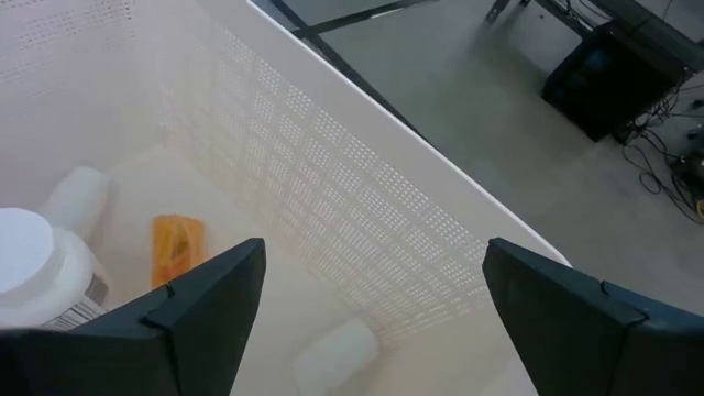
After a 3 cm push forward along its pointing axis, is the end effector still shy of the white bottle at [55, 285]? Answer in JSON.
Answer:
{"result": true}
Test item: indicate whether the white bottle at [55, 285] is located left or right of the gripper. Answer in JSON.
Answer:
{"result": "left"}
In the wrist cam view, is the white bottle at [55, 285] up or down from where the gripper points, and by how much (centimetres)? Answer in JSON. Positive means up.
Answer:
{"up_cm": -5.5}
